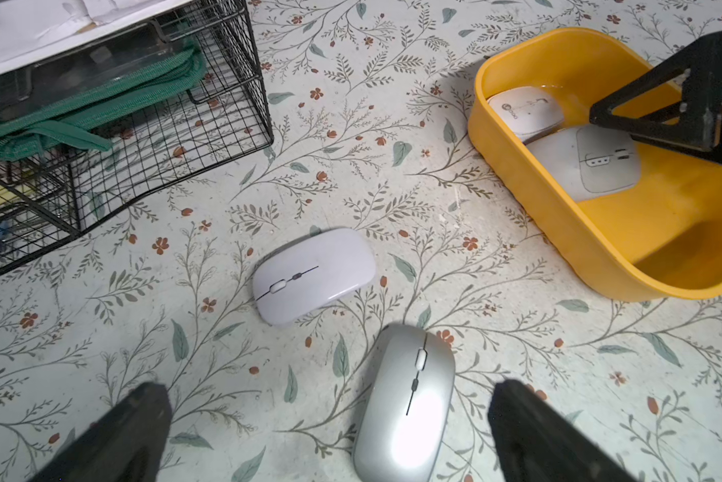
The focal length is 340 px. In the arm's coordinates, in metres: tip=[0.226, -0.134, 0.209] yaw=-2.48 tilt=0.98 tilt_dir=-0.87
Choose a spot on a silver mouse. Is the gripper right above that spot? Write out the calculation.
Silver mouse: pixel (405, 413)
Spot straight below the gripper: (342, 402)
Offset right in the image ≈ 0.046 m
Offset up in the image ≈ -0.006 m
Image right, in the arm's axes = (cos(yaw), sin(yaw)) = (cos(-2.48), sin(-2.48)) = (-0.789, -0.614)
Image up, in the arm's axes = (-sin(yaw), cos(yaw)) = (0.614, -0.789)
Move = offset right × image right + offset up × image up = 0.046 × (-0.789, -0.614) + (-0.006) × (0.614, -0.789) = (-0.040, -0.024) m
Target = tip + move = (0.226, -0.134) + (-0.040, -0.024) = (0.186, -0.158) m
Distance to move = √((-0.040)² + (-0.024)²) = 0.047 m
Lined up (within 0.02 m)? 0.047 ≥ 0.02, so no
